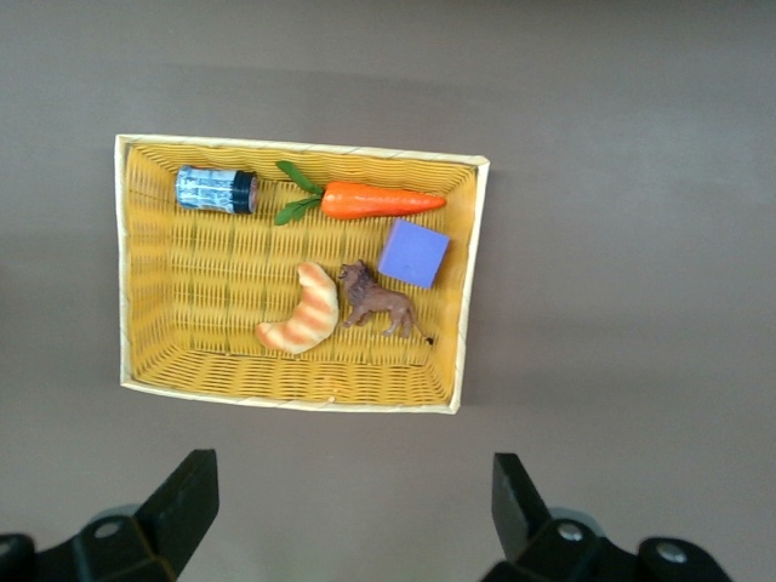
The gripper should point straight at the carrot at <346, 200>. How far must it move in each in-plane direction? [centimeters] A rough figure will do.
4 cm left / 12 cm up
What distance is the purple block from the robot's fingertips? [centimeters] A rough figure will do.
36 cm
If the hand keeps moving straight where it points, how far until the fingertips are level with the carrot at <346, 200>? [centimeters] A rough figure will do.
38 cm
